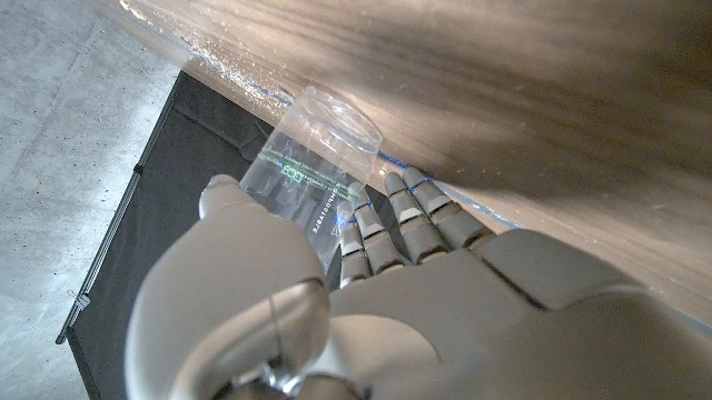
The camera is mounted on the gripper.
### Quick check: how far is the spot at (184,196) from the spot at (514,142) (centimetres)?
81.6

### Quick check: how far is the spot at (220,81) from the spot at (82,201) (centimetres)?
75.2

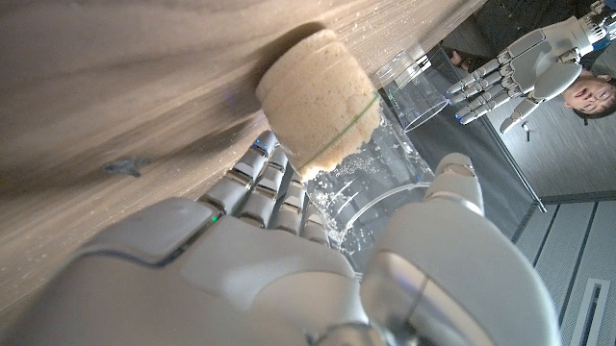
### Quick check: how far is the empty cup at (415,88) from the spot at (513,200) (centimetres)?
94.6

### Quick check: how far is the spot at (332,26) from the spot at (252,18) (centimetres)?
6.9

